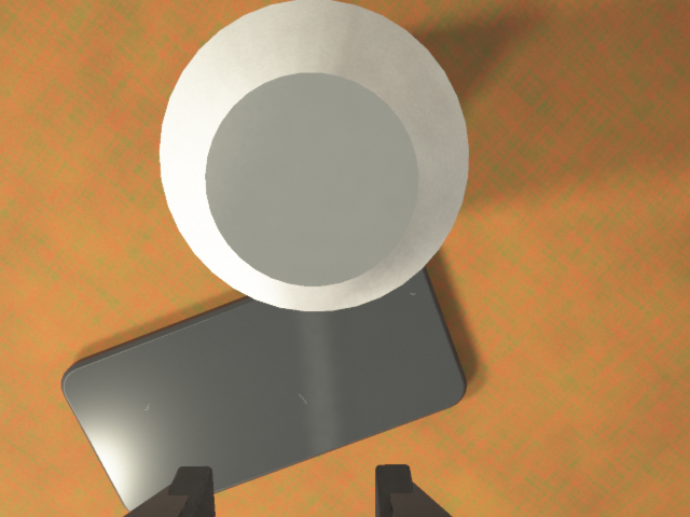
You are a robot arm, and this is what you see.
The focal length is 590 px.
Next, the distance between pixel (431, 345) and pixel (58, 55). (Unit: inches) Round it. about 7 in
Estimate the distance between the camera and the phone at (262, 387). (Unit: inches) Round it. about 9 in
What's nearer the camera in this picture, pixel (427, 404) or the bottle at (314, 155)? the bottle at (314, 155)
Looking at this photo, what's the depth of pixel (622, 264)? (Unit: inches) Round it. about 9 in
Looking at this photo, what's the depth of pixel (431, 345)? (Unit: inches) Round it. about 9 in
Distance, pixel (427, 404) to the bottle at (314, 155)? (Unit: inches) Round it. about 7 in
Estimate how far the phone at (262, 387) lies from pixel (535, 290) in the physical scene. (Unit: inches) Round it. about 4 in
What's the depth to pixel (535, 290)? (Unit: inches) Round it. about 9 in
